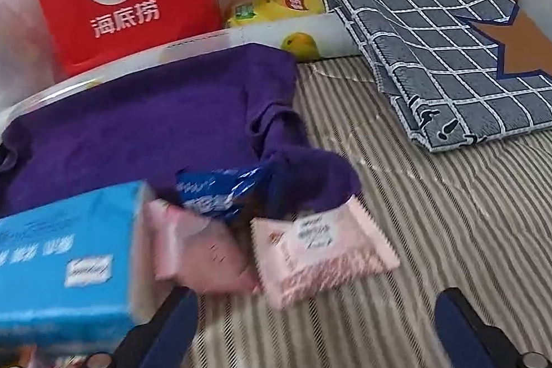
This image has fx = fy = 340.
The real width of the pink snack packet at x=314, y=253 is roughly 1.7 inches.
Comparing the blue tissue pack at x=60, y=278 with the purple cloth, the nearer to the camera is the blue tissue pack.
The estimated distance from the purple cloth at x=218, y=109 to the pink snack packet at x=314, y=253 is 7.4 inches.
